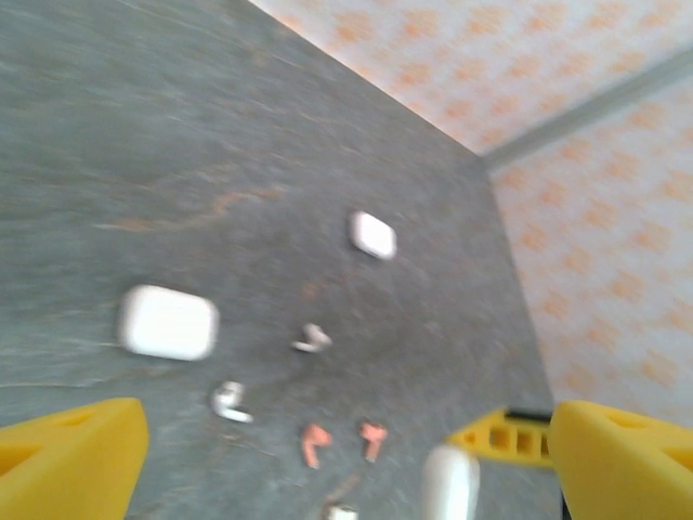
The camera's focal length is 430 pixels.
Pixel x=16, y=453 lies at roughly 69 millimeters from the camera.
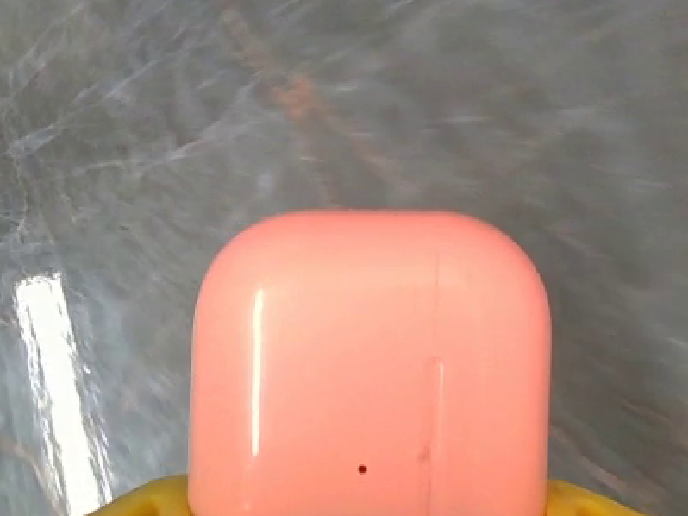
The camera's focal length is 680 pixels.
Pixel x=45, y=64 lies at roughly 165 millimeters from the camera.
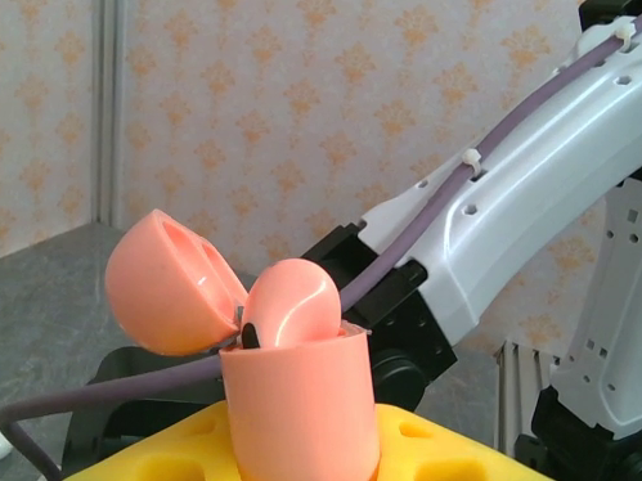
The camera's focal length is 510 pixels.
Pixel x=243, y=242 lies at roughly 863 millimeters from the camera.
